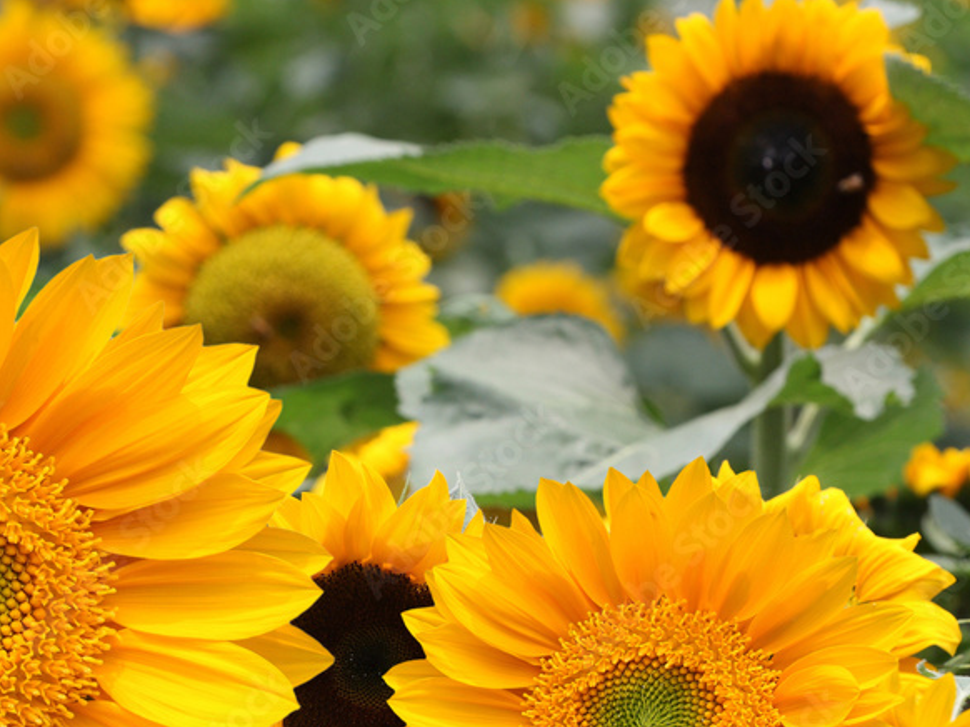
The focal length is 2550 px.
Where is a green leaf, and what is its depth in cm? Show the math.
Position in the image: (465, 167)
Opposite edges: (272, 164), (605, 177)
Apparent span = sqrt((605 - 272)^2 + (177 - 164)^2) = 333 px
Physical span ≈ 11.7 cm
Distance = focal length * physical span / apparent span = 2550 * 11.7 / 333 = 89.6 cm
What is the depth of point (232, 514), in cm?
58.5
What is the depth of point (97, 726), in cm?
59.0
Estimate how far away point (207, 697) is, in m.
0.578
